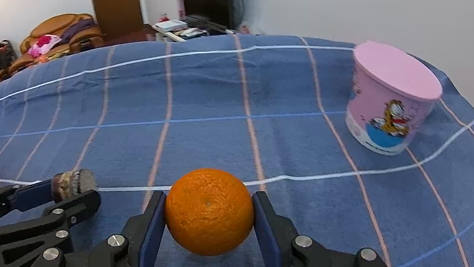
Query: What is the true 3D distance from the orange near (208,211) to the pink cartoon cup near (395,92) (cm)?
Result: Roughly 17.2 centimeters.
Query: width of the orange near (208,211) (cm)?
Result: Roughly 4.2 centimeters.
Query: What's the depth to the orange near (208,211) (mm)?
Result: It's 98 millimeters away.
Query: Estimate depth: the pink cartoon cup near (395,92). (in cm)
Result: Depth: 13.6 centimeters.
